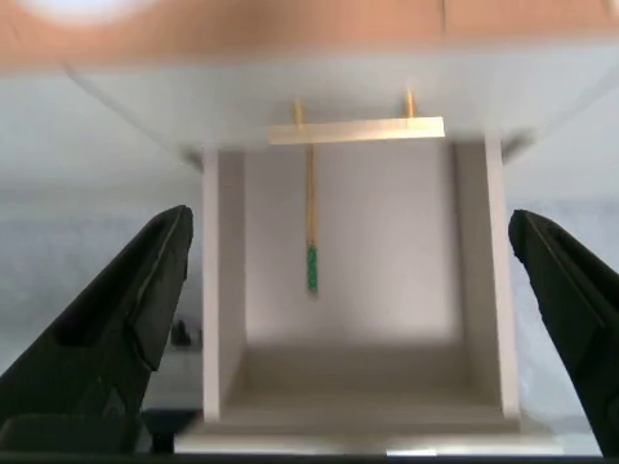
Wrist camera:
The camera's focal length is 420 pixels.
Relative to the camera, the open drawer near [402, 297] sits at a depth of 22.9 in.
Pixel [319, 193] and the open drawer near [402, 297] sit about 7.3 in from each other.
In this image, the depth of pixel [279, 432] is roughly 17.5 in.
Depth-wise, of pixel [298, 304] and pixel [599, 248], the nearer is pixel [298, 304].
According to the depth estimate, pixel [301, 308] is 23.5 in from the camera.
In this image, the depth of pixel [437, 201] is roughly 22.7 in.
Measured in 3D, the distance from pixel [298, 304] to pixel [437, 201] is 9.5 in.
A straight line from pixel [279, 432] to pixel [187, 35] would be 15.2 in long.
